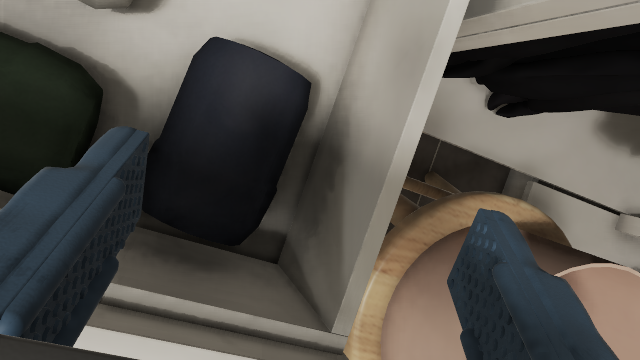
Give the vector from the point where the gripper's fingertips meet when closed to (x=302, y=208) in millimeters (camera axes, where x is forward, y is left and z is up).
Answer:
(225, 9, -11)

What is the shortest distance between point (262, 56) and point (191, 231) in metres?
0.109

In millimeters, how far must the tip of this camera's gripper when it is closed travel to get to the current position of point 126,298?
131

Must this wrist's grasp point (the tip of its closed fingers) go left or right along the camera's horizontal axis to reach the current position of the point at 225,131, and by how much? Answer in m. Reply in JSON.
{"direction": "left", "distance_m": 0.051}

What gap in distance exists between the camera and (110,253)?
0.128 m

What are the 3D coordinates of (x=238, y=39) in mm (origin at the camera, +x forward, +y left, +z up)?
(359, 56, 97)

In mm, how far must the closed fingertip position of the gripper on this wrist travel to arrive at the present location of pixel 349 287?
133

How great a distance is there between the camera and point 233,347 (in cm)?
24.2

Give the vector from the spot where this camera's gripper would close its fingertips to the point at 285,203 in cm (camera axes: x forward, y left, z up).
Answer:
(23.4, 2.2, -0.8)

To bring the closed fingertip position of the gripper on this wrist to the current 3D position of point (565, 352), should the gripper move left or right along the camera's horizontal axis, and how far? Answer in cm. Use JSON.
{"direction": "right", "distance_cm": 5.1}

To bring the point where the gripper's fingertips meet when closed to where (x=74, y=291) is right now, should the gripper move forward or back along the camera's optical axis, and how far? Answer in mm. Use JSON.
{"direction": "back", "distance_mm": 45}

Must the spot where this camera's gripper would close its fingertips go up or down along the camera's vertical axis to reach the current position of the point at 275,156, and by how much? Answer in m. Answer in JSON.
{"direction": "up", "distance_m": 0.023}

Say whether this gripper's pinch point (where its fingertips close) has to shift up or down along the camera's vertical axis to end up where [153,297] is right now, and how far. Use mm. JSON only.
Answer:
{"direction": "down", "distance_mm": 46}

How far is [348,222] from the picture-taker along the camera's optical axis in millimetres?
299

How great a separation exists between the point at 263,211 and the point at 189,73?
95mm

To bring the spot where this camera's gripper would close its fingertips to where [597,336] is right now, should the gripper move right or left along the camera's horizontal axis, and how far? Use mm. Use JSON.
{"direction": "right", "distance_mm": 61}

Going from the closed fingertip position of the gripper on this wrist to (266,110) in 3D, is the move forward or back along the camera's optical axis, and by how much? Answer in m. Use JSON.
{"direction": "forward", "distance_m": 0.151}

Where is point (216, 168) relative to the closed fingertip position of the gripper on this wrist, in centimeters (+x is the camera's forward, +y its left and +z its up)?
(14.6, 5.6, 1.6)

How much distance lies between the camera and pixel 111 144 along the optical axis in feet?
0.423

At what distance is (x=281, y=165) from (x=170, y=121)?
7.1 cm
